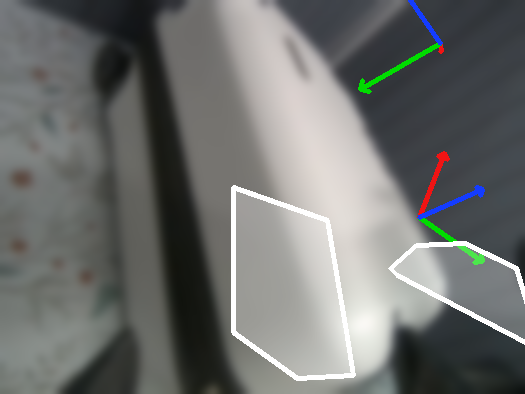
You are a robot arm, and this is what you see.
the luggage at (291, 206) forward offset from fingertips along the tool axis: 9.5 centimetres
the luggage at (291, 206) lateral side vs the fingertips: right
